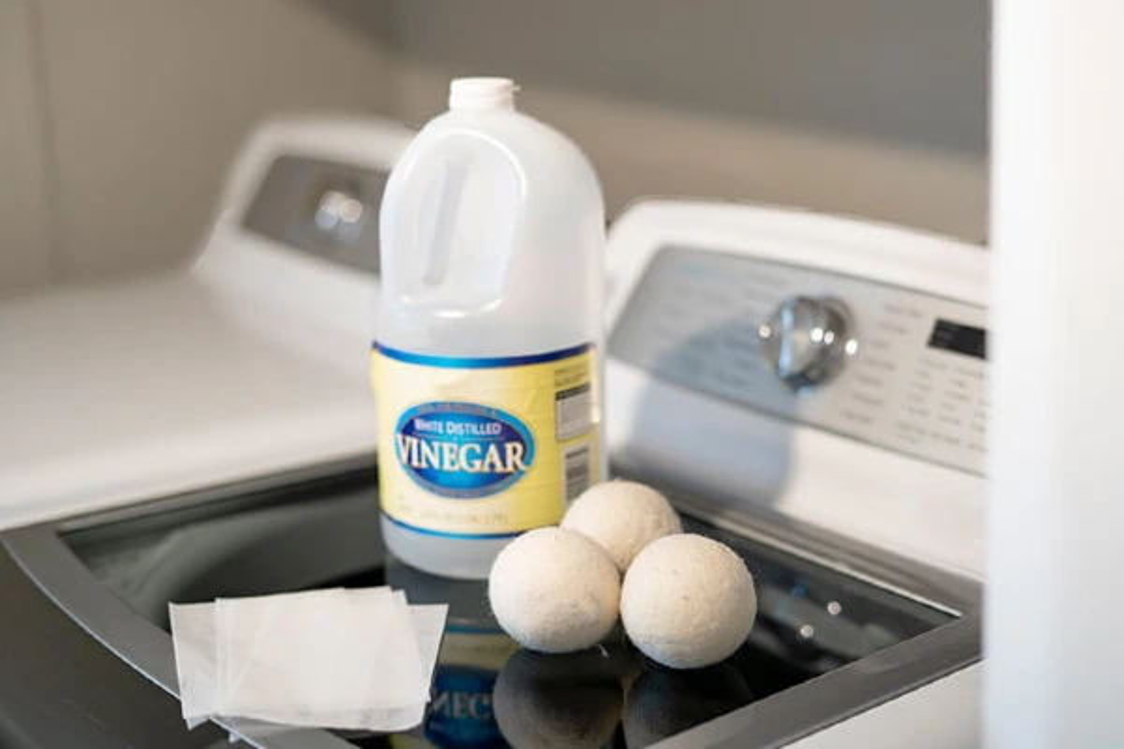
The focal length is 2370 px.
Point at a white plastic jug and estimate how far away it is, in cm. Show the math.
Pixel: (486, 334)
Opposite edges: (471, 577), (501, 79)
Size in pixels = √((501 − 471)² + (577 − 79)²) = 499 px
True size ≈ 30.7 cm
Depth = focal length × true size ÷ size in pixels = 2370 × 30.7 ÷ 499 = 145.8 cm
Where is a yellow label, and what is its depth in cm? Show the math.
Pixel: (484, 439)
Opposite edges: (379, 450), (596, 427)
Size in pixels = √((596 − 379)² + (450 − 427)²) = 218 px
True size ≈ 13.2 cm
Depth = focal length × true size ÷ size in pixels = 2370 × 13.2 ÷ 218 = 143.5 cm
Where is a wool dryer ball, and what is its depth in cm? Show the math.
Pixel: (688, 602)
Opposite edges: (621, 594), (755, 611)
Size in pixels = √((755 − 621)² + (611 − 594)²) = 135 px
True size ≈ 7.4 cm
Depth = focal length × true size ÷ size in pixels = 2370 × 7.4 ÷ 135 = 129.9 cm
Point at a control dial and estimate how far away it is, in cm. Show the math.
Pixel: (806, 339)
Opposite edges: (774, 371), (843, 306)
Size in pixels = √((843 − 774)² + (371 − 306)²) = 95 px
True size ≈ 6.1 cm
Depth = focal length × true size ÷ size in pixels = 2370 × 6.1 ÷ 95 = 152.2 cm
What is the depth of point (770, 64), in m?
1.960
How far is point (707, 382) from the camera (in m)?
1.590
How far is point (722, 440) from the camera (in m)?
1.564
